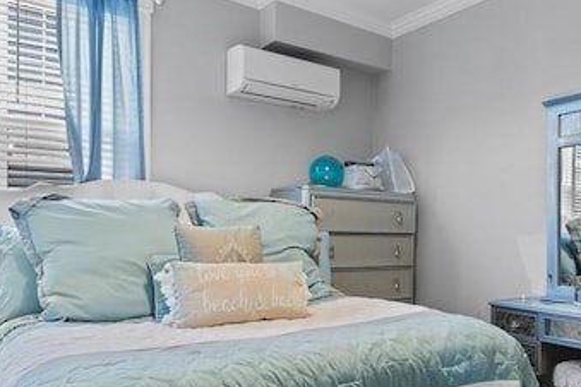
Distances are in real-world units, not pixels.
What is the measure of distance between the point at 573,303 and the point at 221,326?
5.90 feet

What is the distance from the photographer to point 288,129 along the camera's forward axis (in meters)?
3.72

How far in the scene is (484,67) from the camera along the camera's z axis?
3323mm

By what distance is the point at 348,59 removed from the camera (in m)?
3.75

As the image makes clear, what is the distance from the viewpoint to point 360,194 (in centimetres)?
343

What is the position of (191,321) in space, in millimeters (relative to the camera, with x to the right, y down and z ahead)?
(-327, 430, 1861)

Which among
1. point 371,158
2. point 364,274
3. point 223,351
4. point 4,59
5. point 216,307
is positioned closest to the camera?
point 223,351

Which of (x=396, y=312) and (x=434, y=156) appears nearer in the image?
(x=396, y=312)

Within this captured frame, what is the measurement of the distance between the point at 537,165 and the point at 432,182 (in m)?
0.79

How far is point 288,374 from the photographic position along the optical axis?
1329 mm

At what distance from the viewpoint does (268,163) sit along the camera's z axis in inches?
142

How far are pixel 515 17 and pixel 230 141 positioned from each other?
1.83 m

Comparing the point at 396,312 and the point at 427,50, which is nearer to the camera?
the point at 396,312

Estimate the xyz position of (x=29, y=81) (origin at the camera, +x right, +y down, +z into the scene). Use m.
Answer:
(-1.29, -0.55, 2.91)

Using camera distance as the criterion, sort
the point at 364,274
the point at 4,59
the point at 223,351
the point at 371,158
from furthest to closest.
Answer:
the point at 371,158, the point at 364,274, the point at 4,59, the point at 223,351

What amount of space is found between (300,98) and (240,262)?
1643mm

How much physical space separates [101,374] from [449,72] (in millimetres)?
2974

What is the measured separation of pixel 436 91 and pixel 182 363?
112 inches

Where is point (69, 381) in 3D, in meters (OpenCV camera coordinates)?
(-0.47, 0.40, 1.20)

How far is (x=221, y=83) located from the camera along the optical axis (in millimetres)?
3457

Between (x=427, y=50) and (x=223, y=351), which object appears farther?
(x=427, y=50)

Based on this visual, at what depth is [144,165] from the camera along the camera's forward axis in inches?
122

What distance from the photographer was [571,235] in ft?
9.00
